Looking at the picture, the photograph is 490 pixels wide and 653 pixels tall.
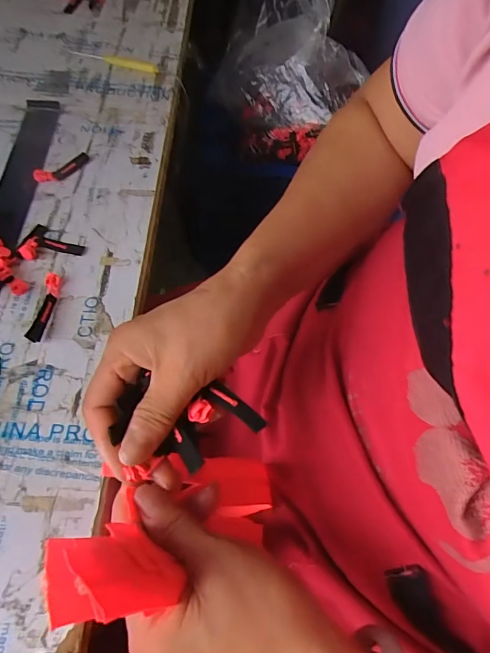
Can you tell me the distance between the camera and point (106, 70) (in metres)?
0.55

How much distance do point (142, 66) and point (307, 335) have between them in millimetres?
451

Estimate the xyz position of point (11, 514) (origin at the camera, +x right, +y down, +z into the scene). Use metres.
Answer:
(-0.166, 0.133, 0.292)

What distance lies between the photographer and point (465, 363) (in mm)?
164

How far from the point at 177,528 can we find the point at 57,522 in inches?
5.04

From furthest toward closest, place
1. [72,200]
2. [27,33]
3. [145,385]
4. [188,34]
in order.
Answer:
1. [188,34]
2. [27,33]
3. [72,200]
4. [145,385]

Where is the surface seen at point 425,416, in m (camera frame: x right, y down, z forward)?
(0.095, 0.048, 0.217)

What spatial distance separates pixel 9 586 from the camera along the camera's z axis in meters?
0.27

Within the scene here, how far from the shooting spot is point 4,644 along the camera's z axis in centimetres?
25.6

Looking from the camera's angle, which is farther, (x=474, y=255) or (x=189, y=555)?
(x=189, y=555)

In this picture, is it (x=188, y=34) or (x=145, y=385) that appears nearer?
(x=145, y=385)

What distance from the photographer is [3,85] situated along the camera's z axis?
518 mm

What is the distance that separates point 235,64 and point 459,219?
0.66m

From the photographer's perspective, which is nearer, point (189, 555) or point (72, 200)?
point (189, 555)

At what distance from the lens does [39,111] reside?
0.50 m

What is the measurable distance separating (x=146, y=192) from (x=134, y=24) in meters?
0.34

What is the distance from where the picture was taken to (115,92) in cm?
52.7

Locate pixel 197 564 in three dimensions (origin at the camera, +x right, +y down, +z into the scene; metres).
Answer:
(-0.023, 0.117, 0.201)

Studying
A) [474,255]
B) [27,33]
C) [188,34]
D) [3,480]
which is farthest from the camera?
[188,34]

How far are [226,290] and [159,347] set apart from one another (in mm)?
51

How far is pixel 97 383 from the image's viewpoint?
0.24m

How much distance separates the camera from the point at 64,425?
325 mm

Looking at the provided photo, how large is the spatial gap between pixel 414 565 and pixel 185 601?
14.4 cm
